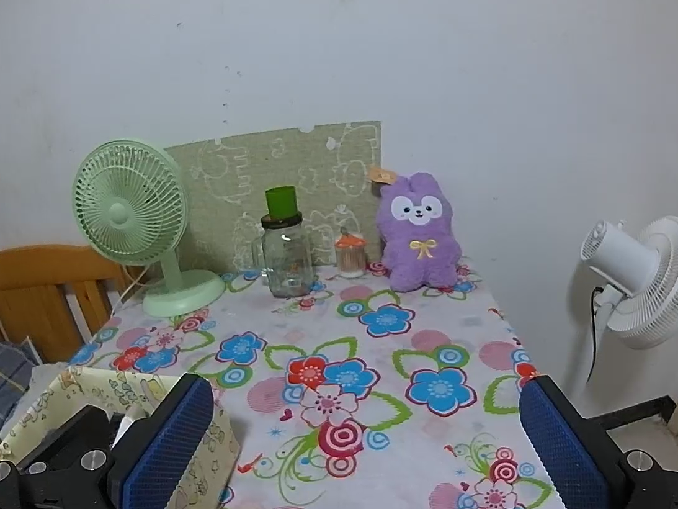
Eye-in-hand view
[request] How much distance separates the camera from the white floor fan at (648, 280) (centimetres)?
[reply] It's about 59.9cm away.
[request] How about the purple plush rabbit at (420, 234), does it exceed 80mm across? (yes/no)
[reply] Yes.
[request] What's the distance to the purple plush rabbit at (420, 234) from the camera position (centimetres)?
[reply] About 64.4cm from the camera.
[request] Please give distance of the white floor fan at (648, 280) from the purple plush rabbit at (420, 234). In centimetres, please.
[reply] ~47.0cm
